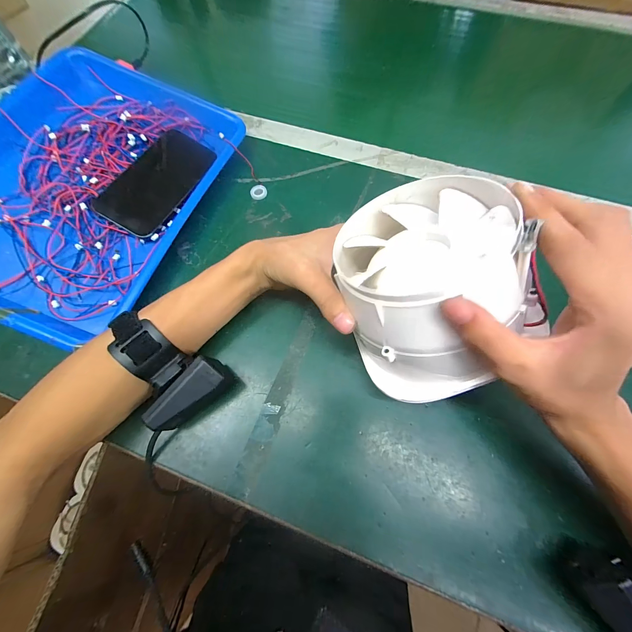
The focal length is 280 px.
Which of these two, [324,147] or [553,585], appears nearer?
[553,585]

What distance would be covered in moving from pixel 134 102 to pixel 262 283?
33.1cm

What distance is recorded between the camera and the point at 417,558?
0.217 metres

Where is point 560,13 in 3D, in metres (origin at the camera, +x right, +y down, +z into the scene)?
(0.422, -0.524, 0.486)

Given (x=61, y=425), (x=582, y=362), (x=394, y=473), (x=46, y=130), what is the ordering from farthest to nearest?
(x=46, y=130) > (x=394, y=473) > (x=61, y=425) > (x=582, y=362)

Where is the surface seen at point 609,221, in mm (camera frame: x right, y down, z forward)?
(154, -50, 147)

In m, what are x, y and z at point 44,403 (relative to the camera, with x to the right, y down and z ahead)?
(-0.194, 0.063, 0.201)

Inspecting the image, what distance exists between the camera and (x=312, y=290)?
209 mm

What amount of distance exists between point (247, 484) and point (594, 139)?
0.964 m

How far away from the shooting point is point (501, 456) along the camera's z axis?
0.243 meters

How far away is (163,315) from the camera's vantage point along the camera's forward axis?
22.7cm

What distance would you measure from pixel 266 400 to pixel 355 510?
11.8cm

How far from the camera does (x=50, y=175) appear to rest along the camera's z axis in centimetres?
31.9

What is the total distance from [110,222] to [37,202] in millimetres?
77

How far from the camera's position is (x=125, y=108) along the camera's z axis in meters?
0.358

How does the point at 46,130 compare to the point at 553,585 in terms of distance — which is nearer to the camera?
the point at 553,585

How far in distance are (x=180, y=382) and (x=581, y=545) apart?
0.335 meters

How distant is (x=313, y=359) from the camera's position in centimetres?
27.7

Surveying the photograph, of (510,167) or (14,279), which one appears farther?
(510,167)

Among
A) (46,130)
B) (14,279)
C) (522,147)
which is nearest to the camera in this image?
(14,279)

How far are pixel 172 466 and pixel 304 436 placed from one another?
0.390 feet

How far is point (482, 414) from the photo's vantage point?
25.6 centimetres

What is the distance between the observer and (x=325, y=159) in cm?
37.0
